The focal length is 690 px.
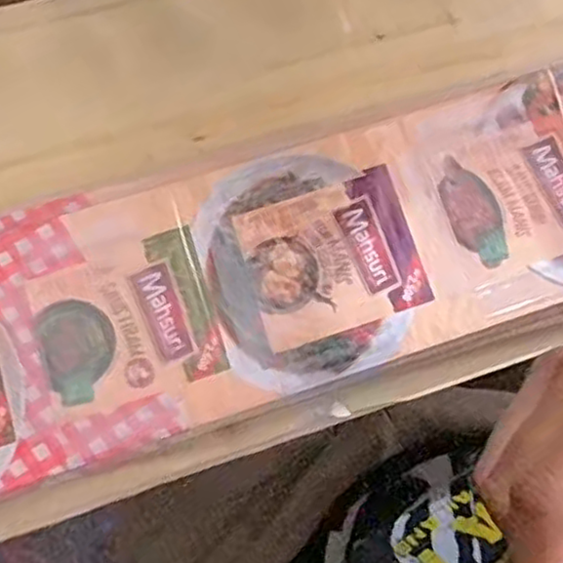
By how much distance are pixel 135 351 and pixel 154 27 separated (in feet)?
0.617

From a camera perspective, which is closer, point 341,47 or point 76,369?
point 76,369

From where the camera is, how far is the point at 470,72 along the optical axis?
1.254 feet

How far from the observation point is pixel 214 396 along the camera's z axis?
35.3cm

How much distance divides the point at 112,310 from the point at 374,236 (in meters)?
0.139

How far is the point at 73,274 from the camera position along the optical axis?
14.39 inches

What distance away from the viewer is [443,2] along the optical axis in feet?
1.300

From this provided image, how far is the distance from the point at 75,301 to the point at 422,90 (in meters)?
0.218

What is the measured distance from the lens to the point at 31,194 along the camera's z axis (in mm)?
407

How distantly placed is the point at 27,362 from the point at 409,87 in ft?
0.813

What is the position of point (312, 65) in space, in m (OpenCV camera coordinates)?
(0.018, -0.126, 0.396)

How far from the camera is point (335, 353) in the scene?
35.5cm

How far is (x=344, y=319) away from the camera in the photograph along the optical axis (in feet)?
1.169

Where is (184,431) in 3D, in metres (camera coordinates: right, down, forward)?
(-0.046, 0.072, 0.351)

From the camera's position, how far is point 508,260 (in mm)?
354

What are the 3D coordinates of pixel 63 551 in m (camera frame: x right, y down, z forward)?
(-0.126, 0.157, 0.437)

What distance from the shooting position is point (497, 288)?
0.355 metres

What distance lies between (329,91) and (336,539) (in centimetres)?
29.0

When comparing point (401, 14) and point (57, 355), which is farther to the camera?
point (401, 14)
